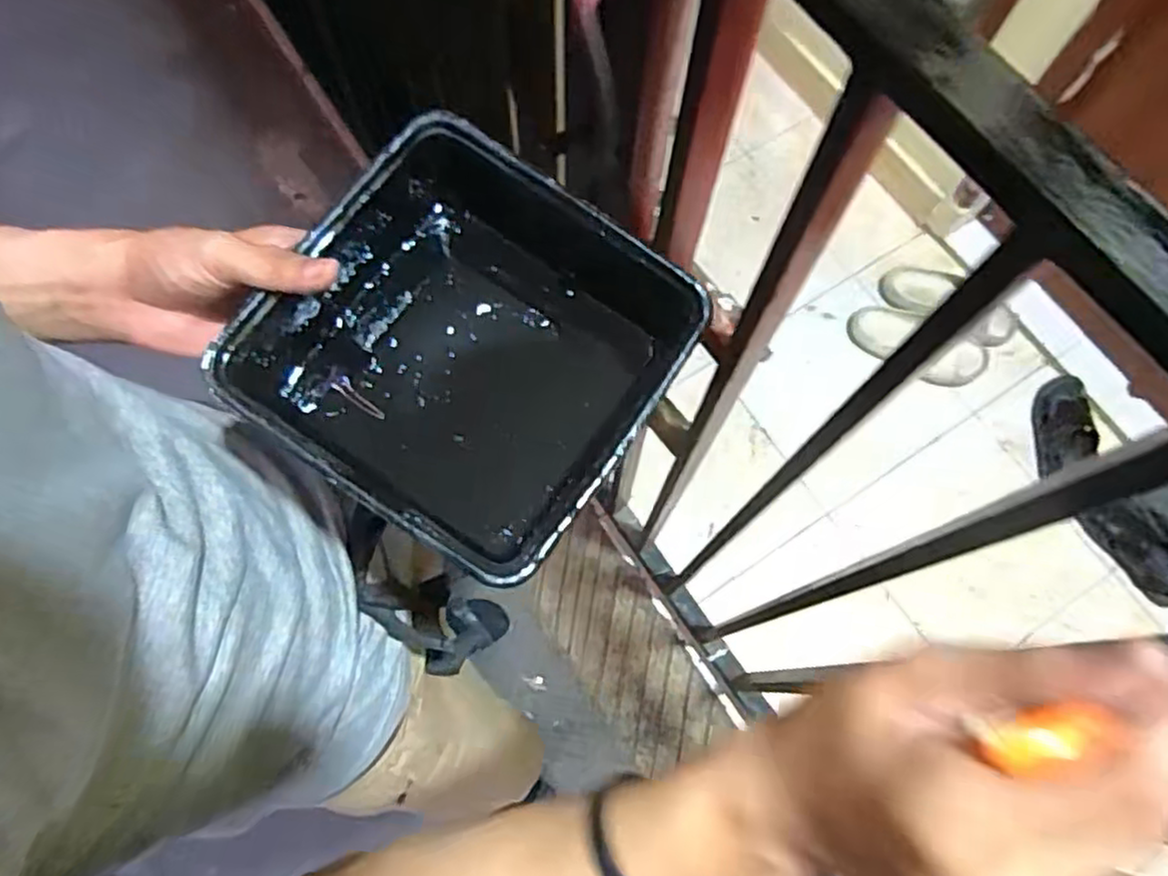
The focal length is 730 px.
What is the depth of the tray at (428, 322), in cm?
41.5
